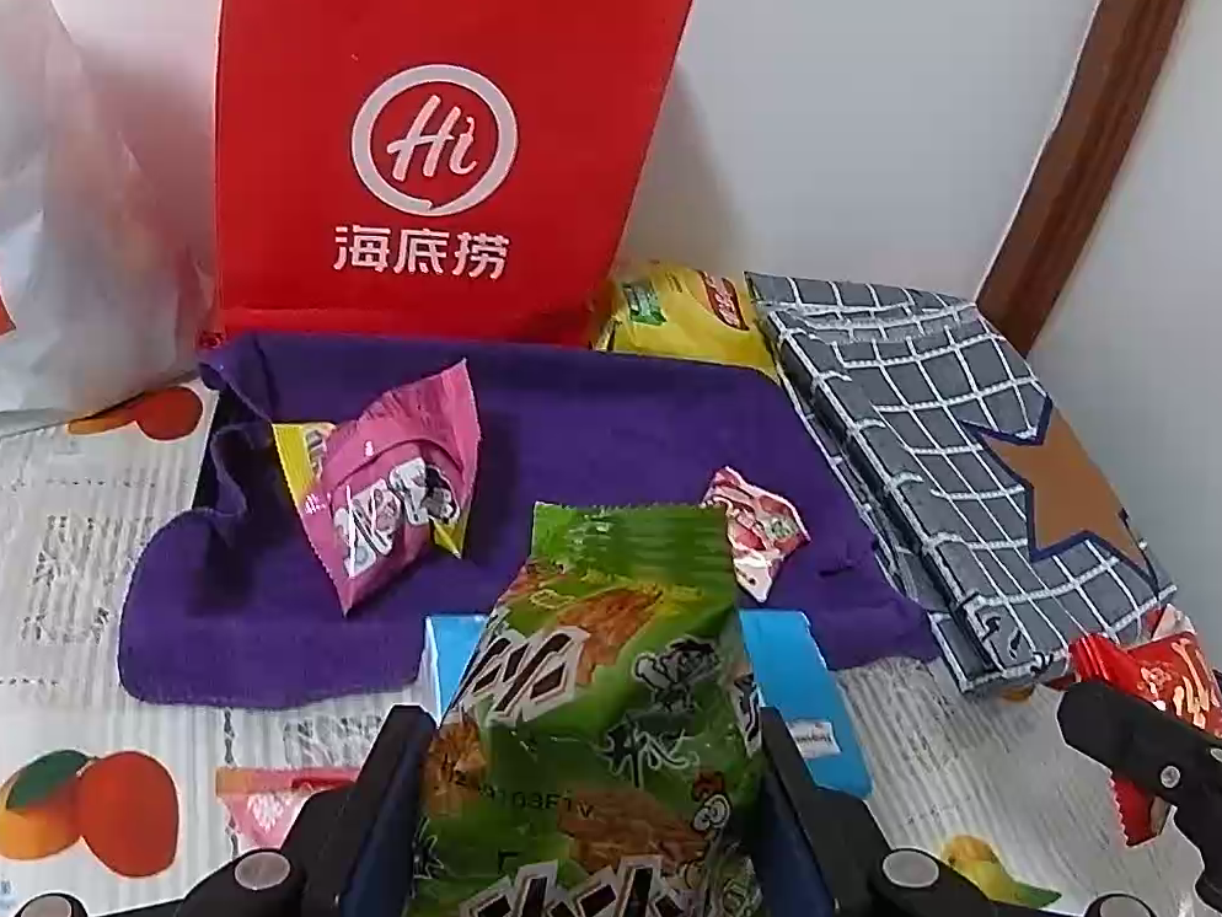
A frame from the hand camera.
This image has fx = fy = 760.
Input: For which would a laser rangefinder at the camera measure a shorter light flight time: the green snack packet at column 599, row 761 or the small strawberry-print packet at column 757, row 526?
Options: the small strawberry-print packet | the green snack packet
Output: the green snack packet
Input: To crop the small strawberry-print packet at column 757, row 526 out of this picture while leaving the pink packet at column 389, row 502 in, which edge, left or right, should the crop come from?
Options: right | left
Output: right
